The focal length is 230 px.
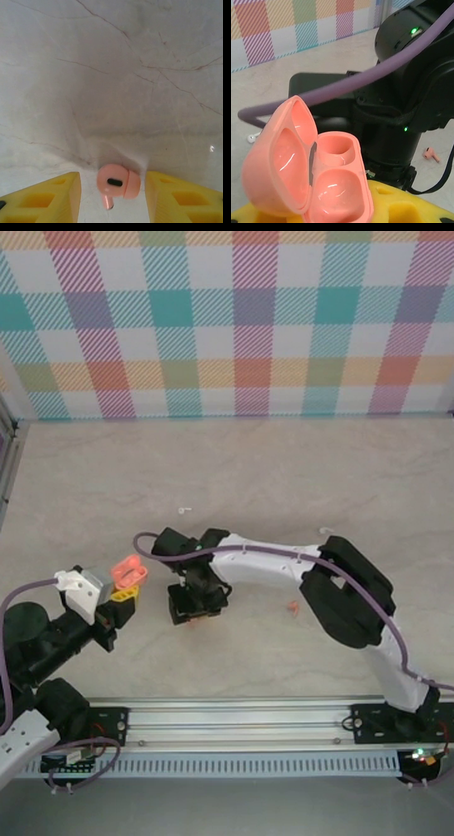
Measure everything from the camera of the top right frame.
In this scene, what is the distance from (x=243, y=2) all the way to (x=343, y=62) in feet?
1.06

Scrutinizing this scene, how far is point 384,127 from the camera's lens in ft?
0.62

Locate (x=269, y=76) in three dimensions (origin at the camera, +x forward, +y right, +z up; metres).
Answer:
(0.622, -0.204, 0.099)

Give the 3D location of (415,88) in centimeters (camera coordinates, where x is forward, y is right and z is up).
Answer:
(14.8, 4.7, 1.5)

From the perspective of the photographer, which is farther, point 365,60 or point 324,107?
point 365,60

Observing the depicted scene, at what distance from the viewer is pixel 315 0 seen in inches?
28.85

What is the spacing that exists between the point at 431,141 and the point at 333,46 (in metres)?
0.49

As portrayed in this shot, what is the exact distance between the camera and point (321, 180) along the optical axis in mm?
78

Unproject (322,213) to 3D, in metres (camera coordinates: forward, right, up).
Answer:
(0.068, -0.006, -0.031)

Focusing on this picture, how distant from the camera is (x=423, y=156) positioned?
422 millimetres

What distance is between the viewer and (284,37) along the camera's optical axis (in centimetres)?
72.2

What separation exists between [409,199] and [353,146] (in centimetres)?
3.4

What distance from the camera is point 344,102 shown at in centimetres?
16.8

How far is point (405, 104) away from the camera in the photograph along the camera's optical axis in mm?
158

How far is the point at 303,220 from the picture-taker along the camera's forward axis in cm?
6.2

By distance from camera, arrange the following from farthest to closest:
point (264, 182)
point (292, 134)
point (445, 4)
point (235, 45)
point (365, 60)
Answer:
point (365, 60) > point (235, 45) > point (445, 4) > point (292, 134) > point (264, 182)

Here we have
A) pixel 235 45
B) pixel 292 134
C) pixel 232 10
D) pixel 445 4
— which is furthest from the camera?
pixel 235 45

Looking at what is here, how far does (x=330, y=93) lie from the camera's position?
12.5 centimetres

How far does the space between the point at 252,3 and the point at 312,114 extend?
0.57 meters

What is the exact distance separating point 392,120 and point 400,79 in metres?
0.03

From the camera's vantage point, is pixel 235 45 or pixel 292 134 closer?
pixel 292 134

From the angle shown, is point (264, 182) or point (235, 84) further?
point (235, 84)

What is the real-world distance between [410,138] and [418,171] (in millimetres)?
230
